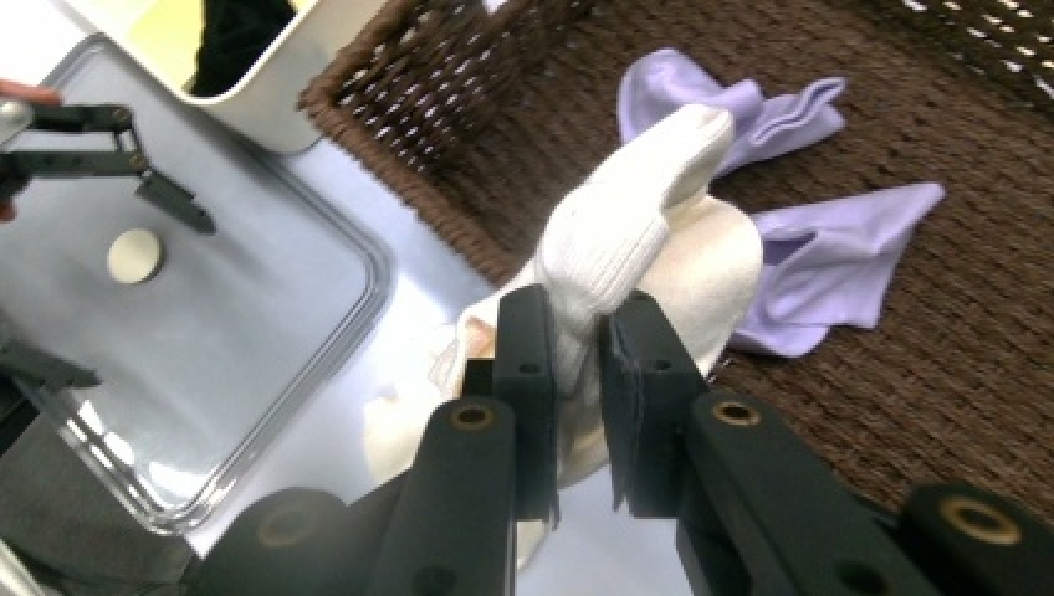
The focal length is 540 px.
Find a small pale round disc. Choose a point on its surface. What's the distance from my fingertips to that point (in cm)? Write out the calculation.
Where the fingertips would meet: at (568, 328), depth ≈ 11.2 cm
Small pale round disc: at (135, 254), depth ≈ 33.2 cm
Forward = object depth - fingertip depth = 33.2 - 11.2 = 22.0 cm
Right of the fingertips ≈ -25.1 cm
Down from the fingertips ≈ -3.3 cm
Total distance = √(forward² + right² + down²) = √(22.0² + (-25.1)² + (-3.3)²) = 33.5 cm
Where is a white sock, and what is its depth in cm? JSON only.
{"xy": [635, 229], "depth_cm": 9.6}
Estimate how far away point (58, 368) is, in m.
0.243
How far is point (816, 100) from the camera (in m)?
0.251
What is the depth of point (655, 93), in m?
0.274
